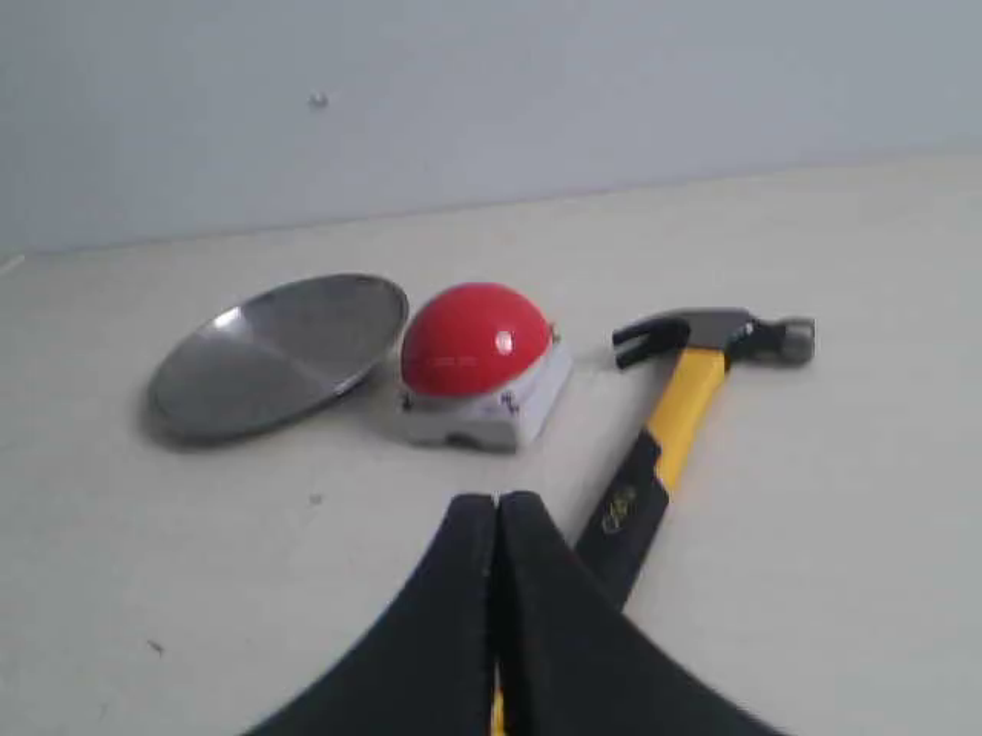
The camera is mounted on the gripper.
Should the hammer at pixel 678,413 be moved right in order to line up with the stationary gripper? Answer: No.
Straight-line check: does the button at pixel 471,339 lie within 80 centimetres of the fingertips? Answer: Yes.
